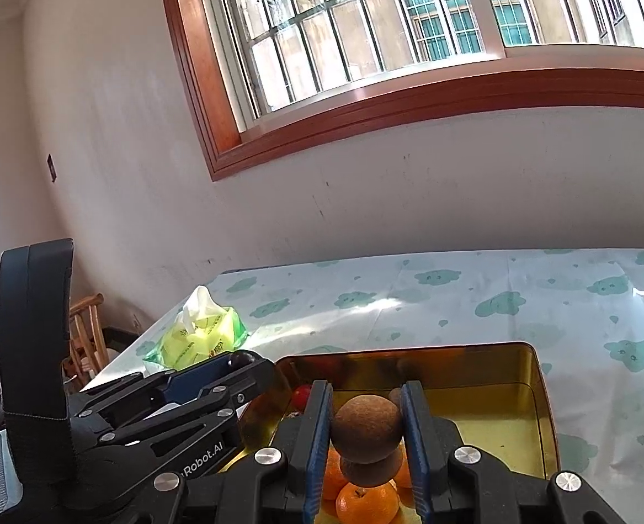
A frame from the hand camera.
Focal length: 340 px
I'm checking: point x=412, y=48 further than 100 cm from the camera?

No

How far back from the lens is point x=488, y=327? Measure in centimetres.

Roughly 33.4 cm

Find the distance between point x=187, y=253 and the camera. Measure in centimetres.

Roughly 118.4 cm

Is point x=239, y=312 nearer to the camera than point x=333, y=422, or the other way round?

Point x=333, y=422

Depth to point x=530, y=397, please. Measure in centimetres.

Roughly 22.5 cm

